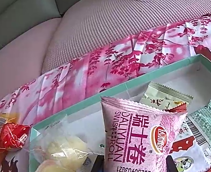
the depth at the pink Swiss roll packet near (x=137, y=155)?
=> 89 mm
Is the spot at pixel (x=137, y=78) nearer than 200 mm to the camera or not? Yes or no?
=> no
Of the spot at pixel (x=164, y=31) and the spot at pixel (x=48, y=38), which is a longer way from the camera?
=> the spot at pixel (x=48, y=38)
distance camera the spot at pixel (x=130, y=160)
=> 88 mm
The spot at pixel (x=57, y=11) and the spot at pixel (x=166, y=6): which of them is farther from the lens?
=> the spot at pixel (x=57, y=11)
Could you estimate how far the spot at pixel (x=194, y=9) is from the camera?
=> 369 mm
